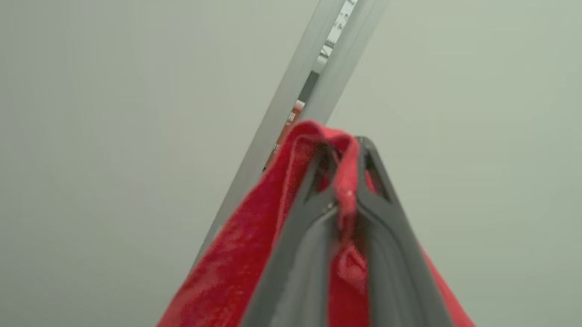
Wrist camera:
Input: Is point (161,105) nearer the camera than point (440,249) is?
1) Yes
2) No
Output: 1
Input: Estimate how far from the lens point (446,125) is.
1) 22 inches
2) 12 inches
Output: 1
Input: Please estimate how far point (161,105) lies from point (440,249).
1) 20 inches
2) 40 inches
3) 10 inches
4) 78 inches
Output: 1
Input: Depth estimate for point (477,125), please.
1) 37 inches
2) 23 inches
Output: 2
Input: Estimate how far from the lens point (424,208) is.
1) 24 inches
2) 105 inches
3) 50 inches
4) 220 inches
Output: 1
